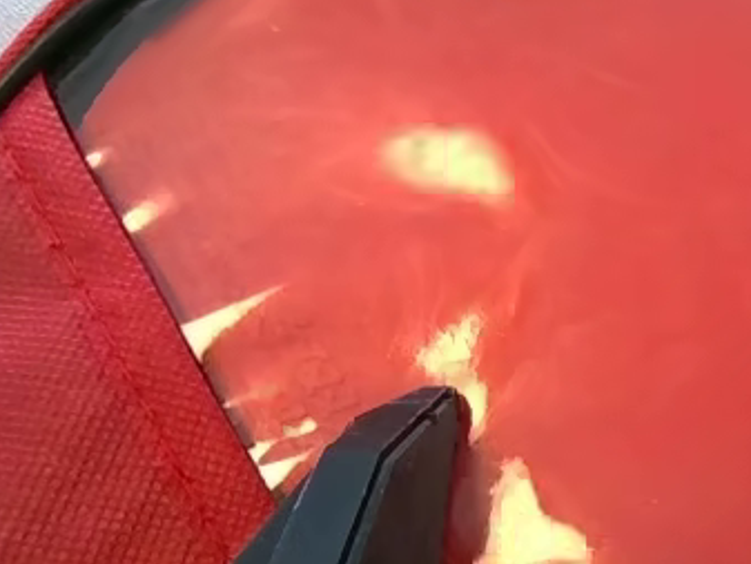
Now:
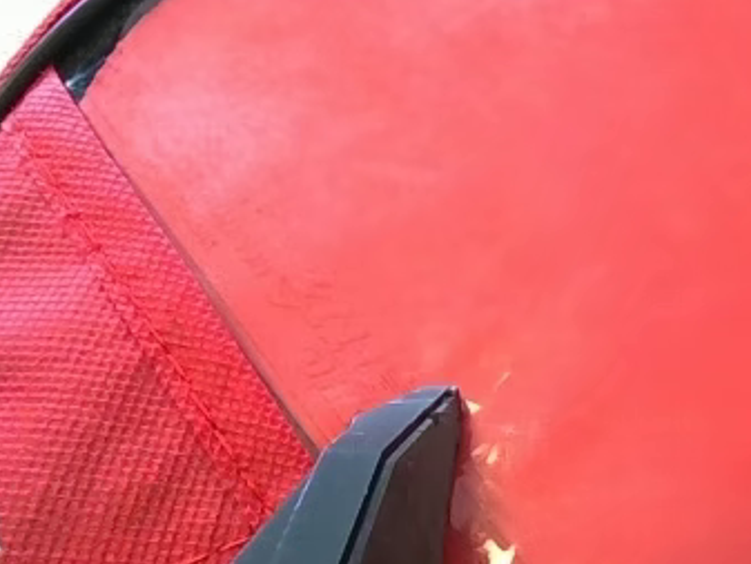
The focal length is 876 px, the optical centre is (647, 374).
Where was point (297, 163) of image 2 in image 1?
[293, 194]
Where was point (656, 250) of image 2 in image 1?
[652, 306]
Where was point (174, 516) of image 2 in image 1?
[136, 562]
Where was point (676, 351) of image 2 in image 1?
[662, 416]
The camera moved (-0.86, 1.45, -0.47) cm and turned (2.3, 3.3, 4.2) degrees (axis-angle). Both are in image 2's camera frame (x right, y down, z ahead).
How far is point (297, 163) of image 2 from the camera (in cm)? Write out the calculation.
Match in image 1: (293, 194)
Lens distortion: small
Without the rotation = (293, 194) rotated by (-2.3, -3.3, -4.2) degrees = (224, 255)
Shift in y = 255 − 163 = 92 px
Pixels from centre = 255 − 374 = -119 px
Depth = (focal length × move down − pixels from centre × move ahead) ÷ shift = (876 × 1.45 − (-119) × (-0.47)) ÷ 92 = (1270.2 − 55.93) ÷ 92 = 1214.27 ÷ 92 = 13.2 cm
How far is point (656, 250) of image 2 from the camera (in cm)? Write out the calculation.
Match in image 1: (652, 306)
Lens distortion: small
Without the rotation = (652, 306) rotated by (-2.3, -3.3, -4.2) degrees = (598, 343)
Shift in y = 343 − 250 = 93 px
Pixels from centre = 343 − 374 = -31 px
Depth = (focal length × move down − pixels from centre × move ahead) ÷ shift = (876 × 1.45 − (-31) × (-0.47)) ÷ 93 = (1270.2 − 14.57) ÷ 93 = 1255.63 ÷ 93 = 13.5 cm
